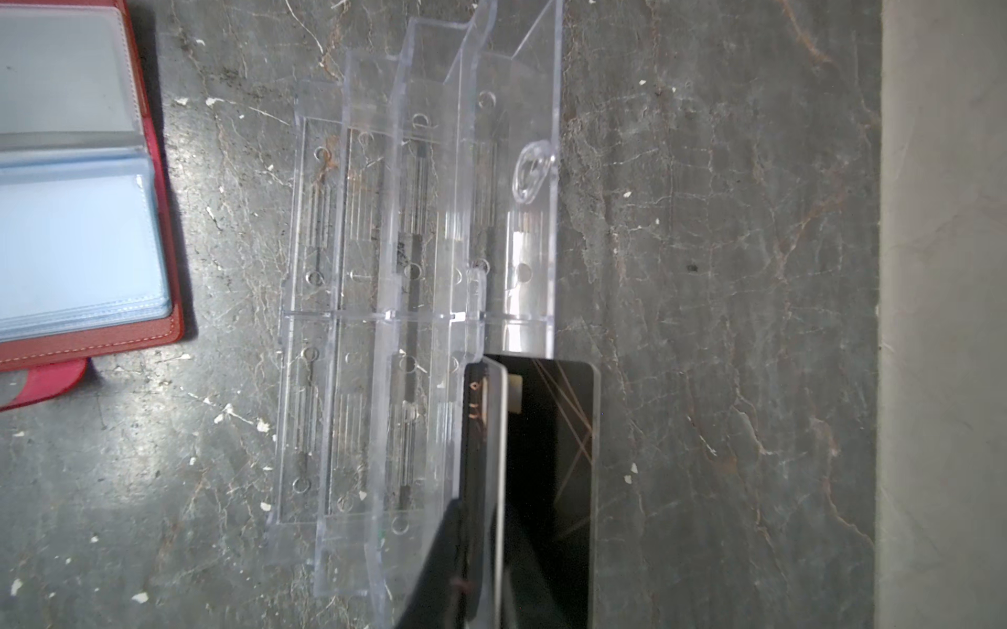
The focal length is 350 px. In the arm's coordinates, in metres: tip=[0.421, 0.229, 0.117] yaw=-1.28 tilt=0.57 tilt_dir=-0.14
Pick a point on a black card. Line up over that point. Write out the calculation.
Black card: at (549, 435)
Where the gripper would land: (478, 517)
Offset right in the image ≈ 0.020 m
Offset up in the image ≈ 0.019 m
Image right, in the arm's axes = (cos(yaw), sin(yaw)) = (cos(-1.28), sin(-1.28)) = (0.287, -0.958)
Image up, in the arm's axes = (-sin(yaw), cos(yaw)) = (0.958, 0.287)
Move = offset right · image right + offset up · image up = 0.020 · (0.287, -0.958) + 0.019 · (0.958, 0.287) = (0.024, -0.014) m
Goal = tip + move = (0.421, 0.229) + (0.024, -0.014) = (0.445, 0.215) m
Length of the move = √(0.024² + (-0.014)²) = 0.028 m
Lined up before the move (within 0.02 m)? 0.028 ≥ 0.02, so no
